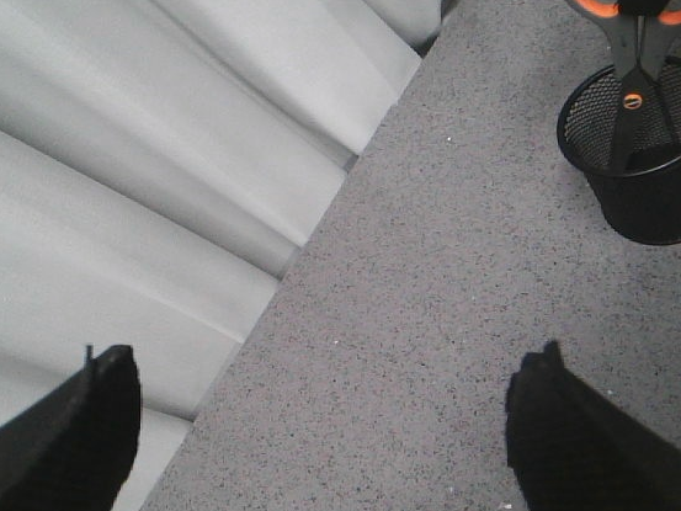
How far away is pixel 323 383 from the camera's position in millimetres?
520

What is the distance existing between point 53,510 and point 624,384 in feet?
1.261

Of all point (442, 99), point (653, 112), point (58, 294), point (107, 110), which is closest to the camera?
point (653, 112)

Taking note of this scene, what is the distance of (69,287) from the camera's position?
18.41 inches

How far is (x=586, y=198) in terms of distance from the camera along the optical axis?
0.464 metres

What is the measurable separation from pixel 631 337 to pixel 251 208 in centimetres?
32.2

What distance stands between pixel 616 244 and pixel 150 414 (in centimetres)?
41.7

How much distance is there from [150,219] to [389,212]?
0.705ft

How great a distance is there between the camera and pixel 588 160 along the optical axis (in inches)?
15.65

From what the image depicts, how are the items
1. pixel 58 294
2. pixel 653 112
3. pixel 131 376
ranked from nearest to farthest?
pixel 131 376 → pixel 653 112 → pixel 58 294

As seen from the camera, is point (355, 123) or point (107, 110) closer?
point (107, 110)

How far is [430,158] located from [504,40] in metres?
0.141

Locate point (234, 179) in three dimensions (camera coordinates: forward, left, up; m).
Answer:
(0.519, 0.092, 0.066)

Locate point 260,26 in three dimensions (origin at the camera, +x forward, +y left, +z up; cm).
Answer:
(50.0, 6.7, 19.2)

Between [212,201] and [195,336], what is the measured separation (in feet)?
0.408

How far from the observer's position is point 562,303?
0.439 m

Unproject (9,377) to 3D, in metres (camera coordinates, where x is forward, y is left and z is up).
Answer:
(0.465, 0.250, -0.092)

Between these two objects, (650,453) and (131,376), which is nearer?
(650,453)

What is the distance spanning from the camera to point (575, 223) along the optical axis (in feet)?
1.511

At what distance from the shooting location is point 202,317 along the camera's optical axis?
0.540m

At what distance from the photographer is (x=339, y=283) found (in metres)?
0.561

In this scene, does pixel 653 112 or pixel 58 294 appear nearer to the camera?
pixel 653 112

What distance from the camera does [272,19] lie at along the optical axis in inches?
19.75
